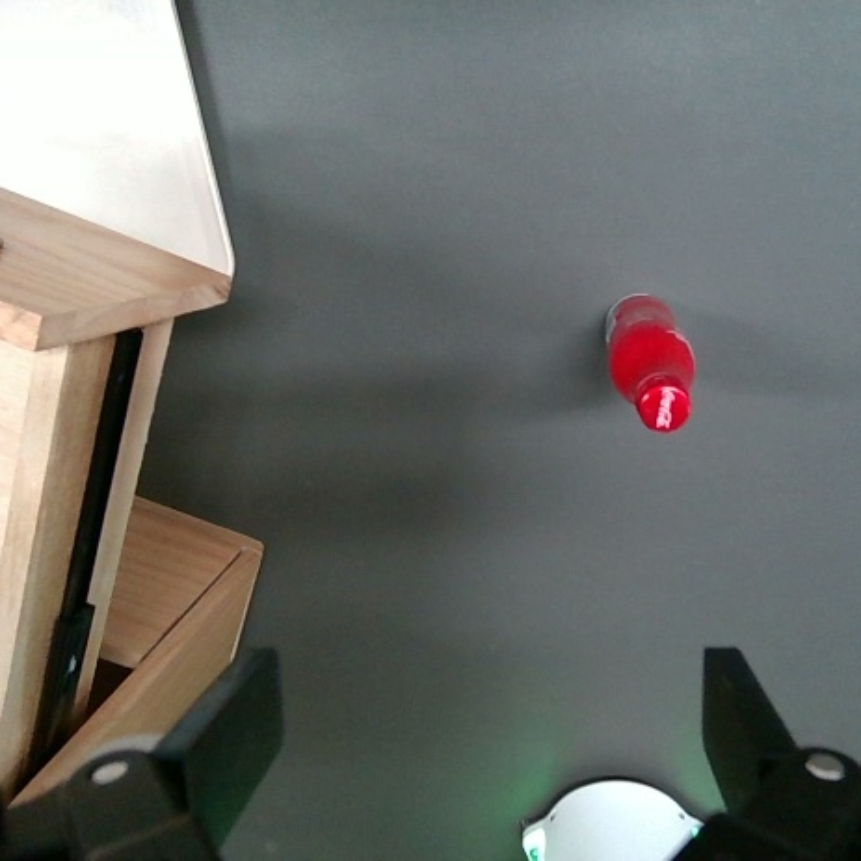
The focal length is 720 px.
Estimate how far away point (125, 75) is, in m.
0.51
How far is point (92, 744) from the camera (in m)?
0.41
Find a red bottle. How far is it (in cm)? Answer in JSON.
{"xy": [651, 357], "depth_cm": 41.1}
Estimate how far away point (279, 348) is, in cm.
57.2
